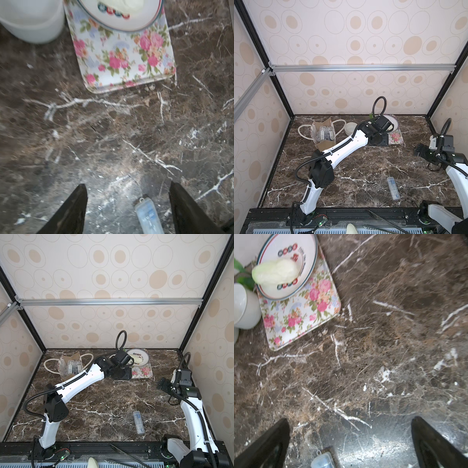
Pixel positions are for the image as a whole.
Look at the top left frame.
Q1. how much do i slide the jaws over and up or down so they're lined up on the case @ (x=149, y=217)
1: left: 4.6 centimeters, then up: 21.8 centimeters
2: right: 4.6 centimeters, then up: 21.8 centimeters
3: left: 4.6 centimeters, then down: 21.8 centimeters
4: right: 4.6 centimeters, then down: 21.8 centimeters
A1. 4

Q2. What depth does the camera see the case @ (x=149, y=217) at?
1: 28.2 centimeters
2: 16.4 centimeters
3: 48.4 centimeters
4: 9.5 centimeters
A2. 1

